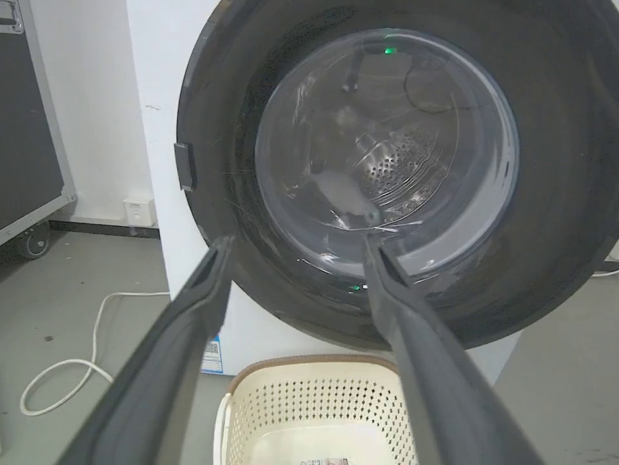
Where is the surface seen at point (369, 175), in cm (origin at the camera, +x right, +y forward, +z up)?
(8.8, 46.5, 8.3)

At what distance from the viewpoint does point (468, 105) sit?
1.282 ft

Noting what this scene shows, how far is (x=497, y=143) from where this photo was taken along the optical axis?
39.5cm

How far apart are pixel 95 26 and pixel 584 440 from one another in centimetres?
153.3

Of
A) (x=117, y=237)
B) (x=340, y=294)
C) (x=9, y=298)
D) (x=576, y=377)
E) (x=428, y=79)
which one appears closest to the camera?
(x=428, y=79)

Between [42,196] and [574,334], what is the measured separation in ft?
5.257

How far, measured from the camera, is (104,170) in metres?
1.054

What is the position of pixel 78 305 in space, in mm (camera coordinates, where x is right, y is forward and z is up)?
(-634, 838, -201)

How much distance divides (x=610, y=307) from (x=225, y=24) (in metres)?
1.238

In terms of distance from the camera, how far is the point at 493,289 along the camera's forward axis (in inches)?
16.76

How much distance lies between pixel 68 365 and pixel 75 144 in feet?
2.396

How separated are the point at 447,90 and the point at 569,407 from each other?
0.703m

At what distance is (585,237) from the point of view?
0.337m

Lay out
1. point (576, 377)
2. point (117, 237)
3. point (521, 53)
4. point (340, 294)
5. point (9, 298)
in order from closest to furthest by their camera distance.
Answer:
point (521, 53) < point (340, 294) < point (576, 377) < point (9, 298) < point (117, 237)

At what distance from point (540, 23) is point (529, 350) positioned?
0.760 m

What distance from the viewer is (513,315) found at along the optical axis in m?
0.402

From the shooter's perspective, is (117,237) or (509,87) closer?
(509,87)

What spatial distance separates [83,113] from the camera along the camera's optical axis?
964mm

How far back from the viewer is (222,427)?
412 millimetres

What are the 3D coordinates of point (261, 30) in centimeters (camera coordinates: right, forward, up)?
(-5.4, 33.9, 22.5)

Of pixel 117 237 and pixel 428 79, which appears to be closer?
pixel 428 79

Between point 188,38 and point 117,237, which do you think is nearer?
point 188,38

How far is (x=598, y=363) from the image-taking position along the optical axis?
0.741 metres
